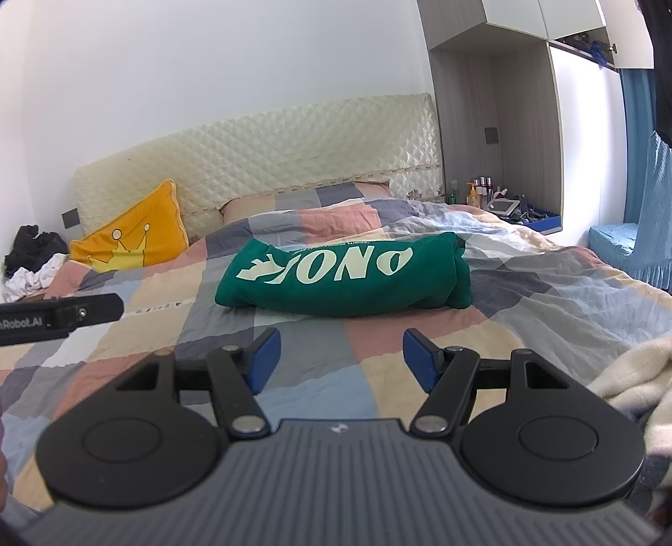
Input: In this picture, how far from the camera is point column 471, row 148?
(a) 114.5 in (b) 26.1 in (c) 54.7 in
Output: c
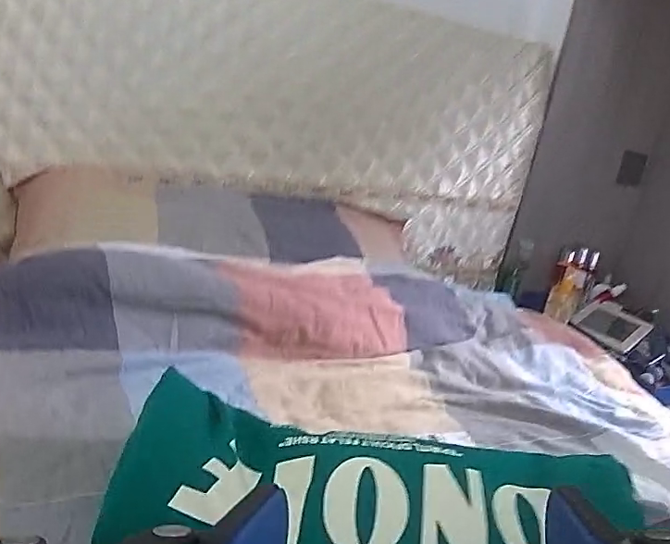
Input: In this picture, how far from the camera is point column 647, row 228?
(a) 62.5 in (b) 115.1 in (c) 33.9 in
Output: a
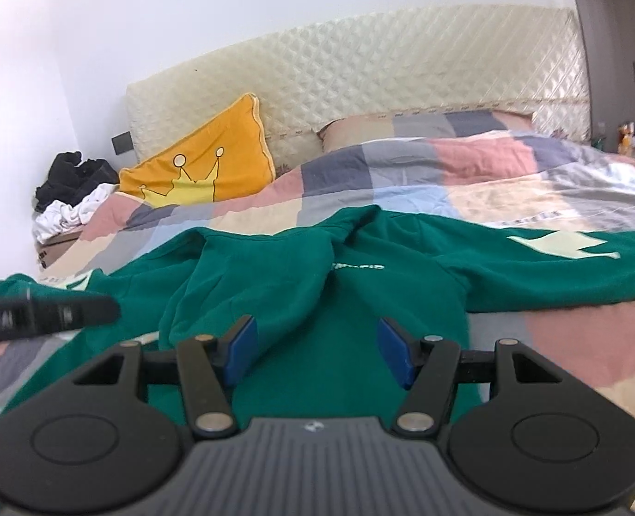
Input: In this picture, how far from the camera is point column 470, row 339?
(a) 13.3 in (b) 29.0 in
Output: a
